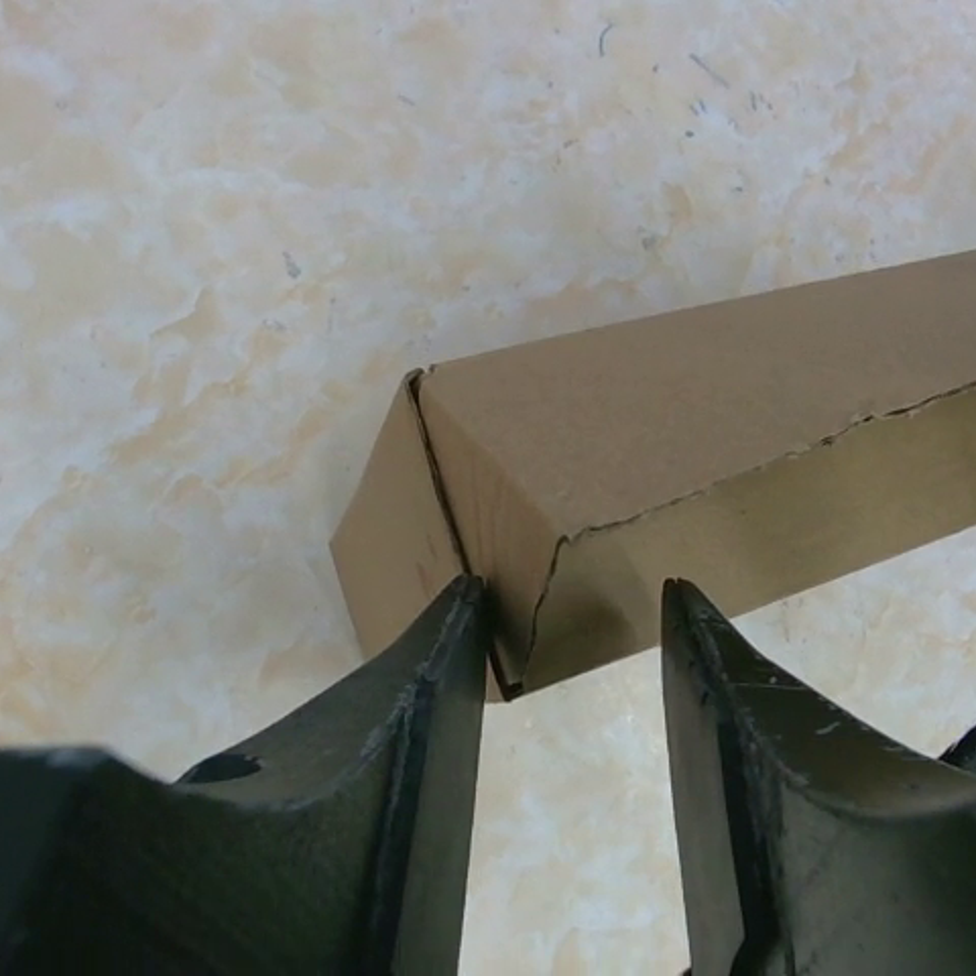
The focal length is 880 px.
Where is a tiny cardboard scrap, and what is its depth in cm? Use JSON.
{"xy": [737, 446], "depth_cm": 13.4}
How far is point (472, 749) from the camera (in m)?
0.13
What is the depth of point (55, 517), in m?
0.29
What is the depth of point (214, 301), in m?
0.32
